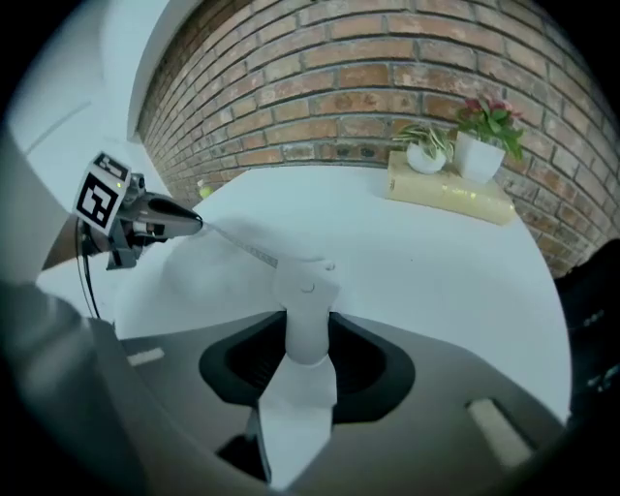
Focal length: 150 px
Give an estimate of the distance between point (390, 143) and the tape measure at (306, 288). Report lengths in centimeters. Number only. 35.4
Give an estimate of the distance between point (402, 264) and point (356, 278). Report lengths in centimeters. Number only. 5.3
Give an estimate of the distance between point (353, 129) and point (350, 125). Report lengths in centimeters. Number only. 1.1
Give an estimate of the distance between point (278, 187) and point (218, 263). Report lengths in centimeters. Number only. 22.0
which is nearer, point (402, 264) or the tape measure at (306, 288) tape measure at (306, 288)
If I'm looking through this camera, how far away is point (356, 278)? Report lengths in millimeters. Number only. 142
